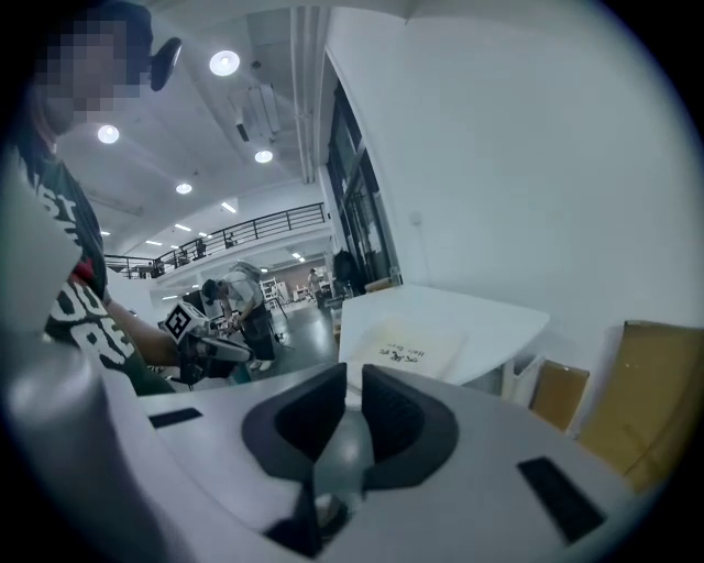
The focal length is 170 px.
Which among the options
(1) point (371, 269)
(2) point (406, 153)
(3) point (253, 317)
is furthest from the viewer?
(1) point (371, 269)

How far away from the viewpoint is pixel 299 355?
7.950 feet

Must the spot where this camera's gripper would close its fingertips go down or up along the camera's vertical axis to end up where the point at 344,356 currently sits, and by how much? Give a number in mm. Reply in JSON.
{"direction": "down", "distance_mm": 166}

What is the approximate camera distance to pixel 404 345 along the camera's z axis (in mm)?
414

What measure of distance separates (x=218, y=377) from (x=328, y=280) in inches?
212.63

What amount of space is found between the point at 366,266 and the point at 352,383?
3.48 metres

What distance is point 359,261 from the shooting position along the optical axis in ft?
14.38

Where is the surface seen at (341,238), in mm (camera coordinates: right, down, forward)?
(-375, -1415, 5261)

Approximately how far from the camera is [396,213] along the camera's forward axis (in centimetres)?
135.7

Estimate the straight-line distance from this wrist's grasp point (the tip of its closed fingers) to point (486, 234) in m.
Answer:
0.84

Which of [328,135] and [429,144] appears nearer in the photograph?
[429,144]

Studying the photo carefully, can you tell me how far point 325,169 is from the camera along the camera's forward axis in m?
5.14

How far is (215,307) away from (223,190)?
546.6 centimetres

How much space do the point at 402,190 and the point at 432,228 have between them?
43.7 cm

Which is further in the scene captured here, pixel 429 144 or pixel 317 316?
pixel 317 316

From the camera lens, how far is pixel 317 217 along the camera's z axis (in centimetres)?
616.7

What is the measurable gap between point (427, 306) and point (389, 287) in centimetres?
90.8

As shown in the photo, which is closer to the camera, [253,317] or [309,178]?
[253,317]

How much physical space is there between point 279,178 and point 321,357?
21.175 ft

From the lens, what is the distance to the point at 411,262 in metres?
1.34

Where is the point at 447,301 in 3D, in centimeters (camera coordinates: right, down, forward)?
(43.9, 9.5, 70.9)

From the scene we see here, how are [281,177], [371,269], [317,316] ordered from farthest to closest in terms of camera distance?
[281,177]
[317,316]
[371,269]

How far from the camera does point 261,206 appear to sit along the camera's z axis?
5.65 m

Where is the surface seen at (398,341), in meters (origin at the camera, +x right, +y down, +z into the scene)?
(0.127, 0.167, 0.437)

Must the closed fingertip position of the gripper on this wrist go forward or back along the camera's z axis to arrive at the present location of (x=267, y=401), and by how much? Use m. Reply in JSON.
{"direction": "back", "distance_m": 0.047}

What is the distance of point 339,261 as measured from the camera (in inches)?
168.37

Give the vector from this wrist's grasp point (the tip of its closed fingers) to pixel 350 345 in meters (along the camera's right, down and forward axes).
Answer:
(-0.002, 0.160, 0.420)
